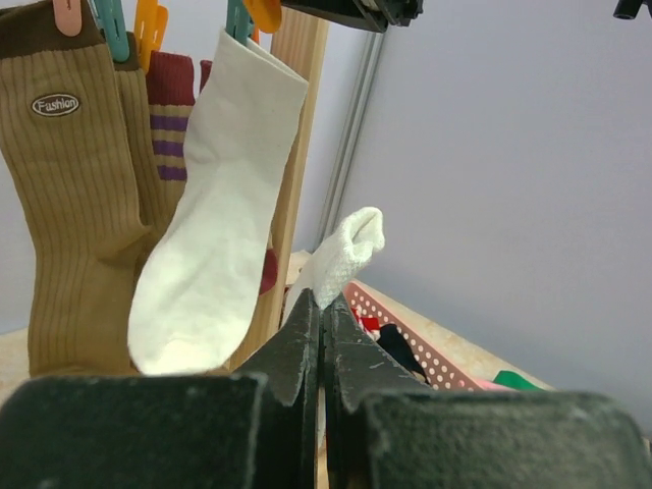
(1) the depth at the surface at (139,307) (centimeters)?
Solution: Approximately 30.2 cm.
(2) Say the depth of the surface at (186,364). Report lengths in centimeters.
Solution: Approximately 31.1 cm.
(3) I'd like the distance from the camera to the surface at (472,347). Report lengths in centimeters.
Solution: Approximately 79.3 cm.
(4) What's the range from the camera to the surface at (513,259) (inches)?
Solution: Approximately 31.9 in.
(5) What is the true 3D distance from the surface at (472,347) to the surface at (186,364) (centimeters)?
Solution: Approximately 61.2 cm.
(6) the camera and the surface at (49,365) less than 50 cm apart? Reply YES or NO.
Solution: YES.
